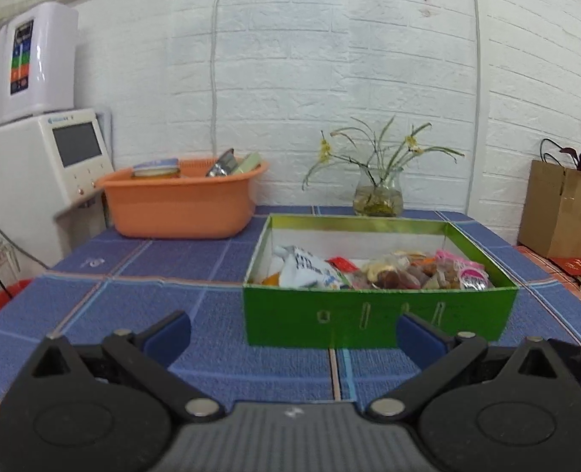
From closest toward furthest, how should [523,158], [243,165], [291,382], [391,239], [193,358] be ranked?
1. [291,382]
2. [193,358]
3. [391,239]
4. [243,165]
5. [523,158]

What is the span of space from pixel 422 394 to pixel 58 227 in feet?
2.421

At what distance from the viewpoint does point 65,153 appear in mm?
540

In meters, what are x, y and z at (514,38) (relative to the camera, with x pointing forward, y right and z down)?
(0.564, 0.601, -0.537)

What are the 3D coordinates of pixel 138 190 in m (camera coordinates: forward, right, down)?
(0.487, -0.256, -0.076)

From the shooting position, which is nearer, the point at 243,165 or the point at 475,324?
the point at 475,324

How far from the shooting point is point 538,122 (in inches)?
25.33

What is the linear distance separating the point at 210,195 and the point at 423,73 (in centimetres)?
56.5

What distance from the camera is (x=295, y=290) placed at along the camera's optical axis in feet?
0.867

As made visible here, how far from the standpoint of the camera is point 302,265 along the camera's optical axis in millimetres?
297

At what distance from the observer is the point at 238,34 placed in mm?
618

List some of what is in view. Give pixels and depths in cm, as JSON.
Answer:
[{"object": "orange basin", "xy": [180, 206], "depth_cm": 50.1}, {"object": "green open box", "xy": [371, 320], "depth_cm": 27.2}, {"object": "white appliance", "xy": [32, 176], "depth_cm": 50.6}, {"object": "plant", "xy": [378, 198], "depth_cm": 62.1}]

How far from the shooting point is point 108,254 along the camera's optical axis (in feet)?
1.582

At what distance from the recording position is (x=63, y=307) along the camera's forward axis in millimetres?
322

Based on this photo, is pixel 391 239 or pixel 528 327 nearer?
pixel 528 327

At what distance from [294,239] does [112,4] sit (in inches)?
31.25

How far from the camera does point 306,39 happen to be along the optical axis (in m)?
0.622

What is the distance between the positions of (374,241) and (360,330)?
0.675 feet
